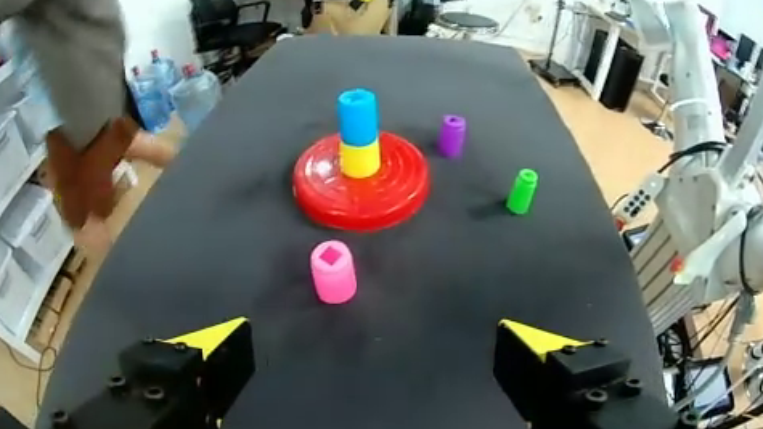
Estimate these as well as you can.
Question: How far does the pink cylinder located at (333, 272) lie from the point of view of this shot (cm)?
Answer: ~29 centimetres.

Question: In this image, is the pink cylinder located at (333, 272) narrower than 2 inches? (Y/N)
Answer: Y.

